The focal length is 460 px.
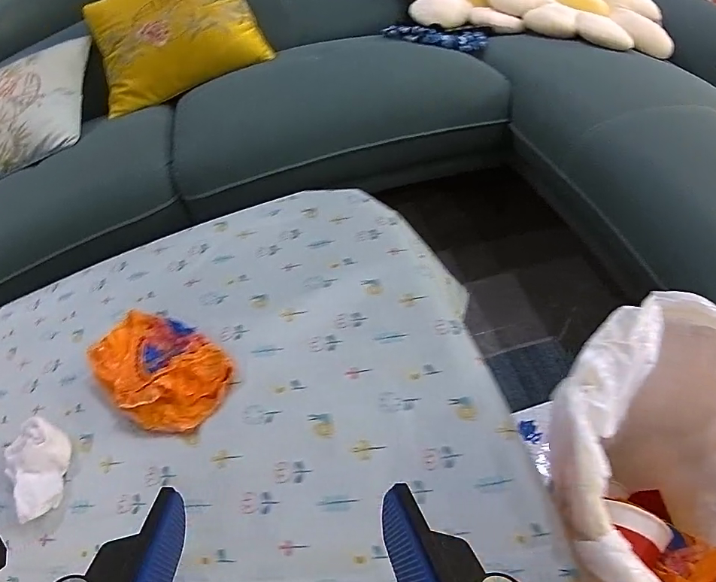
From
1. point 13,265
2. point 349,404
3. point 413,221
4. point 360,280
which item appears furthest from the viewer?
point 413,221

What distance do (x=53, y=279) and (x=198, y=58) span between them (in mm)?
623

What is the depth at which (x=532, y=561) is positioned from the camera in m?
0.23

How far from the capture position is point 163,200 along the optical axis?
81.5 cm

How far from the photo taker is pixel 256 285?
1.366ft

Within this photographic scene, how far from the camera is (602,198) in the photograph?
66.8cm

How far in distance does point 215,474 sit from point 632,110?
872 mm

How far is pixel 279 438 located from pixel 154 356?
0.468 ft

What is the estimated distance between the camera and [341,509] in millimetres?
262

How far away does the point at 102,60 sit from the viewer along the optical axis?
1.02 metres

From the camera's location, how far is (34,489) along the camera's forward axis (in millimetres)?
266

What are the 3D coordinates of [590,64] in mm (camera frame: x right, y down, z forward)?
(526, -523, 859)

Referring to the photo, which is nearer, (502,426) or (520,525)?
(520,525)

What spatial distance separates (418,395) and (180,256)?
29.3 centimetres

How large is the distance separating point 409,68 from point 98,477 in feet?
3.02

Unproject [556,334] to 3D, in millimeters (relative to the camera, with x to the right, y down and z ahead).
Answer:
(403, 72, 883)

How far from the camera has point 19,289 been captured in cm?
78.2

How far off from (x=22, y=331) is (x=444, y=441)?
0.46m

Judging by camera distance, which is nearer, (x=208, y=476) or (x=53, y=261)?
(x=208, y=476)

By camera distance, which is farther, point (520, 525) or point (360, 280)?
point (360, 280)

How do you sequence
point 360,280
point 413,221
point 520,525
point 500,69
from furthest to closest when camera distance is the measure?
point 413,221
point 500,69
point 360,280
point 520,525

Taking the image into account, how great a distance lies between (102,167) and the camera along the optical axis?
827 millimetres

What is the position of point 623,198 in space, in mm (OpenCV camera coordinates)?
(407, -158, 624)
